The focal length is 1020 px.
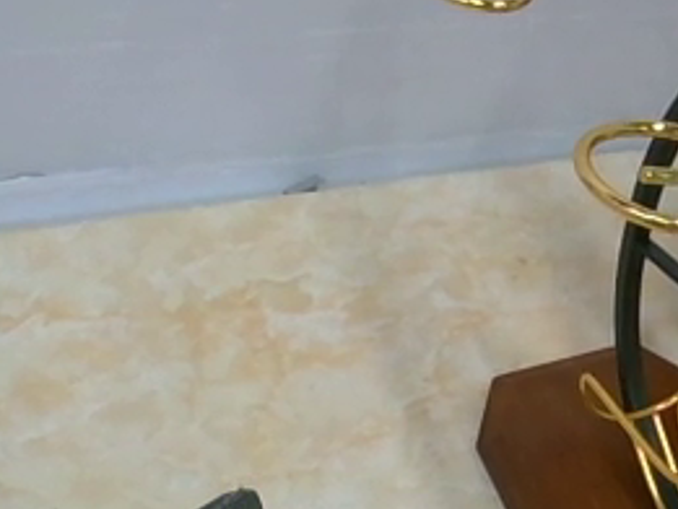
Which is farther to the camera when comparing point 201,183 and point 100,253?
point 201,183

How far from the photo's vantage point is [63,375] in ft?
1.784

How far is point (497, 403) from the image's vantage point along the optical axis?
0.528 metres

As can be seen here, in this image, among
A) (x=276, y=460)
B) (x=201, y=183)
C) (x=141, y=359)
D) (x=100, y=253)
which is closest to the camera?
(x=276, y=460)

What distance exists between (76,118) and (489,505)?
31.8cm

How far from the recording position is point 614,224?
2.121 ft

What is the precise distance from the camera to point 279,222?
630 millimetres

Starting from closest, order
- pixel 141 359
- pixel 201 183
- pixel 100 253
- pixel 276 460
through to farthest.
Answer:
1. pixel 276 460
2. pixel 141 359
3. pixel 100 253
4. pixel 201 183

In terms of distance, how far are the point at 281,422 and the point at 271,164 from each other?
0.195m

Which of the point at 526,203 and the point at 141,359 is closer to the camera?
the point at 141,359

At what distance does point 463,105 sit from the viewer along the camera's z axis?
2.220ft

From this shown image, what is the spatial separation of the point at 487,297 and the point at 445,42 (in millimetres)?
161

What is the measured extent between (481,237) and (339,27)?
14.8cm

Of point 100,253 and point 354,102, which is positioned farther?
point 354,102

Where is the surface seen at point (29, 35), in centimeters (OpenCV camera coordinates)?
(-15.5, -11.0, 57.8)

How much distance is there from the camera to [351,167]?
67.3cm

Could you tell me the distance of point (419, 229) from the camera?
63.2 cm

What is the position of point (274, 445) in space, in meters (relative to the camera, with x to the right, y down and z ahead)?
(-0.032, 0.097, 0.518)

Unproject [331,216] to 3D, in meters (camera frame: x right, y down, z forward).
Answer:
(-0.003, -0.022, 0.636)

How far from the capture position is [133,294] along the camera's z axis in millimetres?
584

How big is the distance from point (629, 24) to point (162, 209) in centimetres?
31.9

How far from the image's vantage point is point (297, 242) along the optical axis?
618mm

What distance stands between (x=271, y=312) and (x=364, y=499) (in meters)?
0.129
